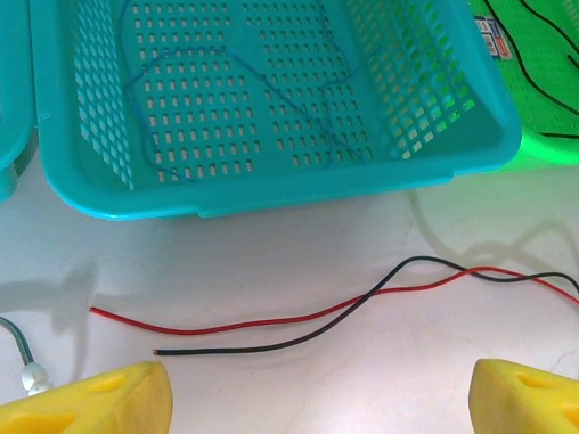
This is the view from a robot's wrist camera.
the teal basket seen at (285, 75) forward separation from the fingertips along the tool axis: 0.315 m.
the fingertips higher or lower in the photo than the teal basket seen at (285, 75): Lower.
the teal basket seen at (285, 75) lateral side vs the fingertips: Left.
